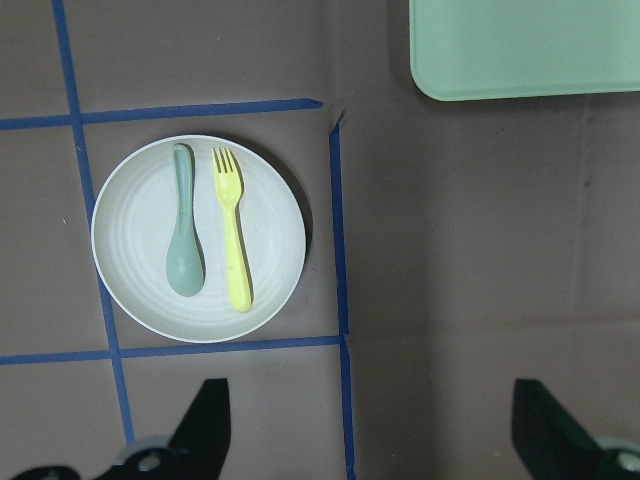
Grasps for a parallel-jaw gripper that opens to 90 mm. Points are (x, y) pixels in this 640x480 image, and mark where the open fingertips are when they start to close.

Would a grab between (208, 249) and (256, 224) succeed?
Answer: Yes

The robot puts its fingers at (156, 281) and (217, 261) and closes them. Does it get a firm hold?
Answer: Yes

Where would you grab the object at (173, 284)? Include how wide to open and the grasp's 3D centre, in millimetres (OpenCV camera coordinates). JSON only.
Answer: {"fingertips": [[155, 280], [215, 250]], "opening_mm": 70, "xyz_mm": [-142, 27, 464]}

